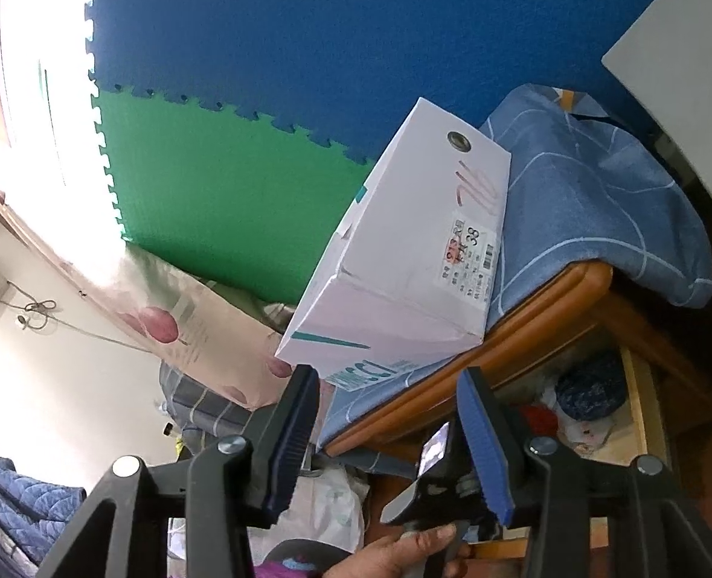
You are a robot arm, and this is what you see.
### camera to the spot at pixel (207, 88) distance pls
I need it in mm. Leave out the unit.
556

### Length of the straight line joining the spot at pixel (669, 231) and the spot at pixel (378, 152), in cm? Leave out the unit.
51.3

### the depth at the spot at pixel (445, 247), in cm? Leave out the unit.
26.1

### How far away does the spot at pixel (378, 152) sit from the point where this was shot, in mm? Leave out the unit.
630

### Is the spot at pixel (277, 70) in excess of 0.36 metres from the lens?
Yes.

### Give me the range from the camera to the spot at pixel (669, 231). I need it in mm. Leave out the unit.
200

